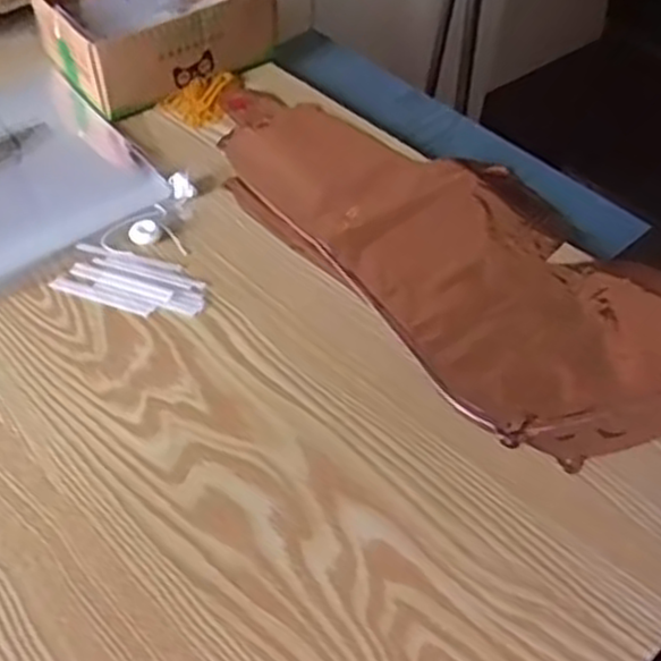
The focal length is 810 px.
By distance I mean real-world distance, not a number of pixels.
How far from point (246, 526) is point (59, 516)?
0.11 meters

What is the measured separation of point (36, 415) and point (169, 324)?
11.1cm

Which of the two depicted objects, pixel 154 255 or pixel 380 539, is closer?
pixel 380 539

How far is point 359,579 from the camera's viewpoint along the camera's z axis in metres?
0.45

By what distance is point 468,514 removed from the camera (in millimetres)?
477

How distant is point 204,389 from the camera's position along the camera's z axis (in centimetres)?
53.2

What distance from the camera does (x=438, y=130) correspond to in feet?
2.58

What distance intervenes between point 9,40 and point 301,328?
18.28 inches

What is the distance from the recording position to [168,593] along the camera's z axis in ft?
1.43

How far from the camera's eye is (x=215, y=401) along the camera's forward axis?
526 millimetres

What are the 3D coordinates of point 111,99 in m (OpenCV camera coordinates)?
(-0.189, -0.198, 0.705)

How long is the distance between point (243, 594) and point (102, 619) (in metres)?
0.08

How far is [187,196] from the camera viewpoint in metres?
0.65

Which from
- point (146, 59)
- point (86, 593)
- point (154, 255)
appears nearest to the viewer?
point (86, 593)

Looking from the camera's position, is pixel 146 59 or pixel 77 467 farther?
pixel 146 59

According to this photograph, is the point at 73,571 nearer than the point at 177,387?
Yes

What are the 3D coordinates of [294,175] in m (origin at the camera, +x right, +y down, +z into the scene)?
(-0.031, -0.126, 0.673)

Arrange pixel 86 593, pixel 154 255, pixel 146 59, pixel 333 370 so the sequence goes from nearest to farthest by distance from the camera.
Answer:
pixel 86 593 < pixel 333 370 < pixel 154 255 < pixel 146 59

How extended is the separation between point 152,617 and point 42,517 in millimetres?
93

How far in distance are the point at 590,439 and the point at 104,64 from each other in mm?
482

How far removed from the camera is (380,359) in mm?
553

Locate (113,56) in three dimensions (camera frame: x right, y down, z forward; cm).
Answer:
(-17.9, -22.5, 67.6)

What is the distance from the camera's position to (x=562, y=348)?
0.56 metres
